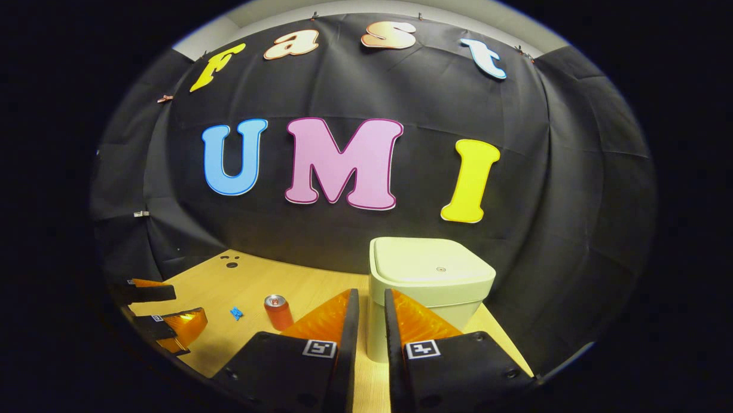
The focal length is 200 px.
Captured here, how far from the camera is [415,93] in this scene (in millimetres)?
477

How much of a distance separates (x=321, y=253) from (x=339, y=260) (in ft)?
0.253

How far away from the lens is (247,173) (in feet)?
1.855

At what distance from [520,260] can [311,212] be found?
2.845 ft

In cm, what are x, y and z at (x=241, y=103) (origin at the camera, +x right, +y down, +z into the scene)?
(-44.8, -41.4, 47.7)

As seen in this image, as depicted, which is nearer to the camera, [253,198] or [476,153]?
[476,153]

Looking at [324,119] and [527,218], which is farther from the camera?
[527,218]

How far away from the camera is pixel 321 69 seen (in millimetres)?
461

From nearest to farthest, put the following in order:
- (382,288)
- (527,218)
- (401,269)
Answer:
(382,288) < (401,269) < (527,218)

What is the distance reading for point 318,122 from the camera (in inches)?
20.31

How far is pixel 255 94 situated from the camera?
0.473 metres

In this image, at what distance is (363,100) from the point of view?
0.494 metres

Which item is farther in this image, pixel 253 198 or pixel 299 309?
pixel 253 198

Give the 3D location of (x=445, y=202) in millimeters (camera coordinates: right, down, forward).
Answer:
(249, -15, 574)

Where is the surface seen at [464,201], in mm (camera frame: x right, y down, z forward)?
(318, -20, 564)

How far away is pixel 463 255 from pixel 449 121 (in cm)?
43.9

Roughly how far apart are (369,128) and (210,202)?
2.293 ft

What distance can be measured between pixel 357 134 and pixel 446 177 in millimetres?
305

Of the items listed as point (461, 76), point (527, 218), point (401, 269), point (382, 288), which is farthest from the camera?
point (527, 218)

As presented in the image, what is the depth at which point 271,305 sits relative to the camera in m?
0.347

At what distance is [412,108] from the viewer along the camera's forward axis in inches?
19.37

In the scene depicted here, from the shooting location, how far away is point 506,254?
0.612 m

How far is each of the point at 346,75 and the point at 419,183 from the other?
0.457 m
